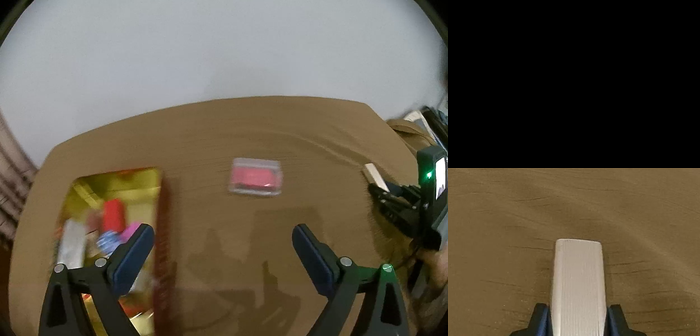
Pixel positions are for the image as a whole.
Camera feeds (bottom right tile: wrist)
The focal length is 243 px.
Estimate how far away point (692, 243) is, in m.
0.169
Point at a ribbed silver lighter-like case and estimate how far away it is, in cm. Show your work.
Position in the image: (578, 297)
Opposite edges: (550, 316), (606, 316)
Size in the image = 606 - 550 = 56 px
True size ~ 2.6 cm
Distance = focal length * true size / size in the image = 243 * 2.6 / 56 = 11.3 cm
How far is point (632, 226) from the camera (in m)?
0.176
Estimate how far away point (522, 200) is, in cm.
18.7
